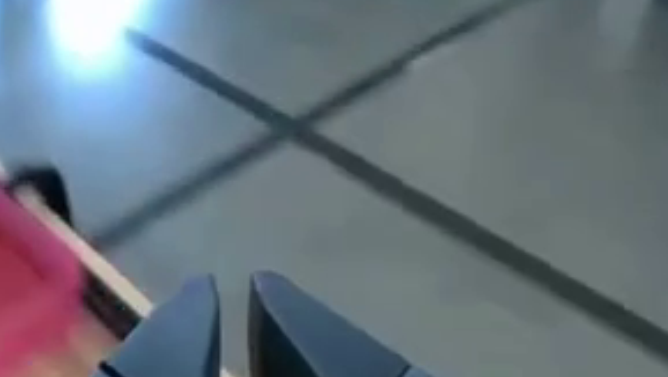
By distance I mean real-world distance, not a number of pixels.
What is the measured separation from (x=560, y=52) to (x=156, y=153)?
53.24 inches

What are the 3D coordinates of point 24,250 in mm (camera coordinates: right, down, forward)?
(-263, 54, 607)

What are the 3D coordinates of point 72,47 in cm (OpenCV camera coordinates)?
(-89.9, -49.1, 248.4)

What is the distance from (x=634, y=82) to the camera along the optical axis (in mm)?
2482

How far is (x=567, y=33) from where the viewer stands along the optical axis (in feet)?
8.80

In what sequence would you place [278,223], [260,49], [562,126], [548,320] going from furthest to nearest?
[260,49]
[562,126]
[278,223]
[548,320]

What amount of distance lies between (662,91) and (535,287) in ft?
3.14

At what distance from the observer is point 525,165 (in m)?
2.15

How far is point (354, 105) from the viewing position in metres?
2.31

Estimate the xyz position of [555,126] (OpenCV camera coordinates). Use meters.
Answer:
(0.607, -0.177, 2.288)

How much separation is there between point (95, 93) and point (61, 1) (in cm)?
68.1

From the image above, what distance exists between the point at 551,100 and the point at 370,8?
0.74 meters

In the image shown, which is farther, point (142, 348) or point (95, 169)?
point (95, 169)

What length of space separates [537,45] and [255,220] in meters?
1.23

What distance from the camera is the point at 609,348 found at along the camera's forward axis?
1.71 metres

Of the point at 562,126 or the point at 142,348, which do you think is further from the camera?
the point at 562,126

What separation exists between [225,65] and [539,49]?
3.326 ft

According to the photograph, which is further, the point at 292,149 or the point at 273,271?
the point at 292,149

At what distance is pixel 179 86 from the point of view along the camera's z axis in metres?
2.34

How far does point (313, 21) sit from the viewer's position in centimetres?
268.0

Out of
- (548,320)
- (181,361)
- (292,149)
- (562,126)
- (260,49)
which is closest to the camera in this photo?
(181,361)

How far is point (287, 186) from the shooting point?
201.8 cm

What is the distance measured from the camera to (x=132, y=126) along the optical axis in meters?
2.17
